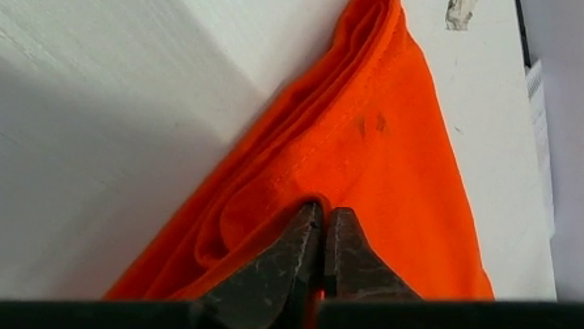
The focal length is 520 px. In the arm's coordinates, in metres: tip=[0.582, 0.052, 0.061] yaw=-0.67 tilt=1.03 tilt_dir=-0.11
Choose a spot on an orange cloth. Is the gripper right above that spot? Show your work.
Orange cloth: pixel (371, 142)
Going straight down, the gripper lands at: (275, 197)
Gap right in the image ≈ 0.057 m
Gap up in the image ≈ -0.001 m
Image right, in the arm's axes = (cos(yaw), sin(yaw)) = (cos(-0.67), sin(-0.67)) = (0.784, -0.621)
Image up, in the arm's axes = (-sin(yaw), cos(yaw)) = (0.621, 0.784)
Move = gap right × image right + gap up × image up = 0.057 × (0.784, -0.621) + (-0.001) × (0.621, 0.784) = (0.044, -0.036) m
Goal = tip + move = (0.582, 0.052) + (0.044, -0.036) = (0.626, 0.016) m
Length of the move = √(0.044² + (-0.036)²) = 0.057 m
Lined up (within 0.02 m)? 0.057 ≥ 0.02, so no
